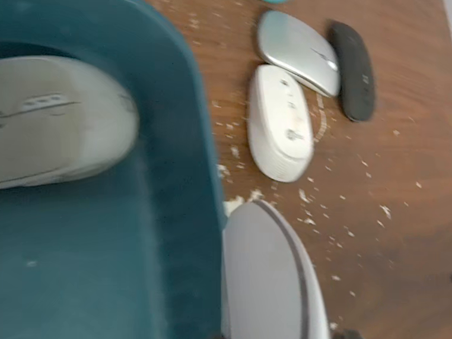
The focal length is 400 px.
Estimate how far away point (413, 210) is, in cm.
49.3
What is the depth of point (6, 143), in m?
0.18
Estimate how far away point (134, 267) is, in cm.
24.0
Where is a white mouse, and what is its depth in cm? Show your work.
Location: (21, 122)
Opposite edges: (16, 58), (31, 185)
Size in pixels = √((31 − 16)² + (185 − 58)²) = 128 px
True size ≈ 5.7 cm
Depth = focal length × true size / size in pixels = 400 × 5.7 / 128 = 17.8 cm
